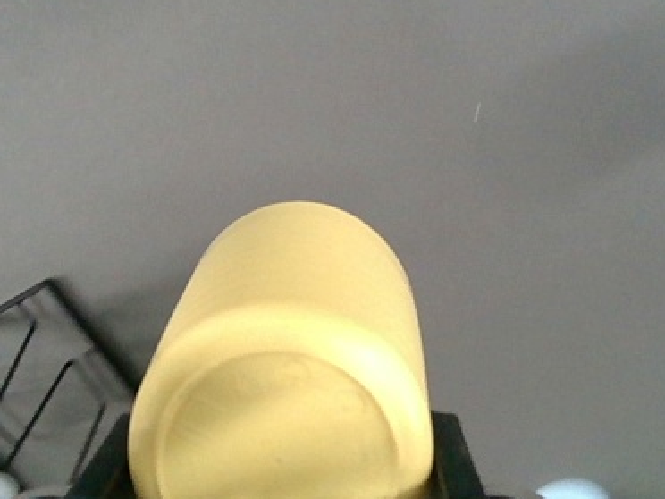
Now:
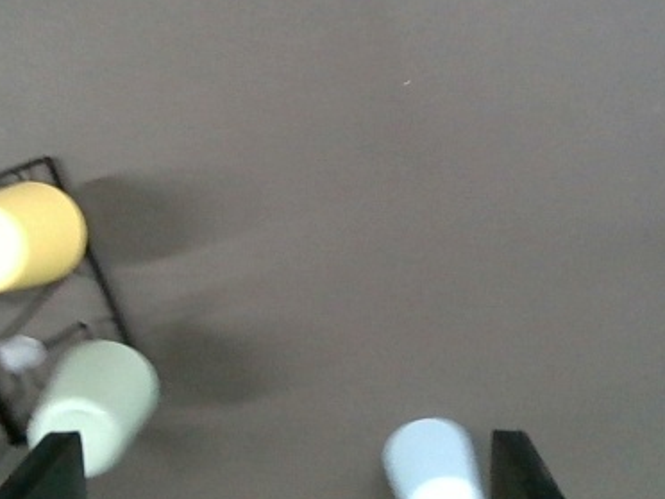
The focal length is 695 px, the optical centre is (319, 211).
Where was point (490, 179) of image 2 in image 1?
[600, 205]
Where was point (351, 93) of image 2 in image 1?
[406, 134]
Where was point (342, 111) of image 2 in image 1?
[399, 159]
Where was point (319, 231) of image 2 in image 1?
hidden
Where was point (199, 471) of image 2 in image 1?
out of view
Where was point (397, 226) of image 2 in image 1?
[489, 281]
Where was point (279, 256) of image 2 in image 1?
hidden
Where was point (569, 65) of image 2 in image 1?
out of view
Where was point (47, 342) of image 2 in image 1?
hidden
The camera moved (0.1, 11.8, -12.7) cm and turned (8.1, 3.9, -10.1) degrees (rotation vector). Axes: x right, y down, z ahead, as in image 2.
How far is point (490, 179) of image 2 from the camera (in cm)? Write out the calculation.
Match in image 1: (600, 205)
Lens distortion: small
Corrected for the turn = (600, 205) rotated by (-8.1, -3.9, 10.1) degrees = (538, 347)
Shift in y = 347 - 179 = 168 px
Pixels from centre = 347 - 211 = 136 px
Depth = (focal length * move down - pixels from centre * move ahead) / shift = (695 * 11.8 - 136 * (-12.7)) / 168 = (8201 - (-1727.2)) / 168 = 9928.2 / 168 = 59.1 cm
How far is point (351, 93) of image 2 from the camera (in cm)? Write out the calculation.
Match in image 1: (406, 134)
Lens distortion: small
Corrected for the turn = (406, 134) rotated by (-8.1, -3.9, 10.1) degrees = (362, 244)
Shift in y = 244 - 93 = 151 px
Pixels from centre = 244 - 211 = 33 px
Depth = (focal length * move down - pixels from centre * move ahead) / shift = (695 * 11.8 - 33 * (-12.7)) / 151 = (8201 - (-419.1)) / 151 = 8620.1 / 151 = 57.1 cm
